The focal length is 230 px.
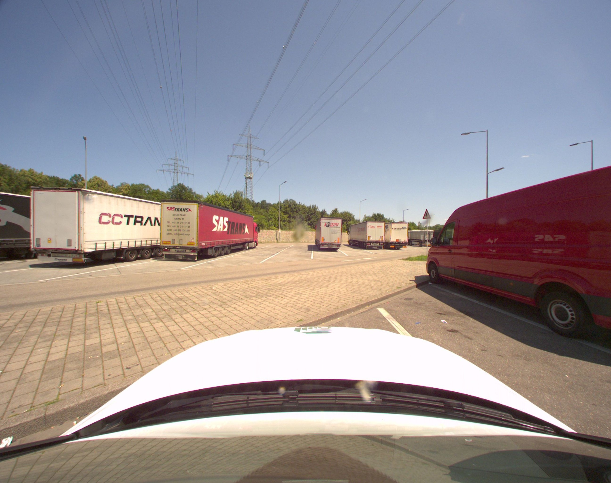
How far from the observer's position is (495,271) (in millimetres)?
5030

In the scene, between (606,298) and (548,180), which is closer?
(606,298)

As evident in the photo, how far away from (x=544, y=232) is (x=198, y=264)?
14.9 metres

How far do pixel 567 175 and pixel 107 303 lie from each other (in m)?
8.89

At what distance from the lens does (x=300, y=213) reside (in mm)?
57882

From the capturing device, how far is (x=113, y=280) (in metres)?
8.72

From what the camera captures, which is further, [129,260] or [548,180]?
[129,260]

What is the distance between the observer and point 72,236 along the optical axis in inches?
451

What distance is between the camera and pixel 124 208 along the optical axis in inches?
549

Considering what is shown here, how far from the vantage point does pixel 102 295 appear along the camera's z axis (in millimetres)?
6272

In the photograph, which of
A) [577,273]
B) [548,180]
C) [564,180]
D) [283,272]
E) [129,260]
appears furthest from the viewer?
[129,260]

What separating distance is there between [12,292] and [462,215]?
13401mm

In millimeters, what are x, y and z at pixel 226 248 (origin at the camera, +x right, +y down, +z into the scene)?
(-7295, 762, 19923)

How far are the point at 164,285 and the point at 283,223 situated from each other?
45.6 meters

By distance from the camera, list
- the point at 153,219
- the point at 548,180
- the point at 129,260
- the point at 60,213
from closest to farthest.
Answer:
the point at 548,180
the point at 60,213
the point at 129,260
the point at 153,219

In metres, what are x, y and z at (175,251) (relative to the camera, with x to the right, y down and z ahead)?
(-8.84, 0.71, 15.11)

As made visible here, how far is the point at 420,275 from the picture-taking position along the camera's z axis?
917cm

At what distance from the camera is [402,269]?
1078 cm

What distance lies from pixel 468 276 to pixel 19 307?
35.0ft

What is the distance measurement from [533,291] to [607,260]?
1.21 meters

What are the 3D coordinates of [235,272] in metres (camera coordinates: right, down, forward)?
(-3.50, 1.51, 10.82)

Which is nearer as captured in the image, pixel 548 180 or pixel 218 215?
pixel 548 180

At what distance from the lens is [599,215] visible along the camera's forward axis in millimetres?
3156
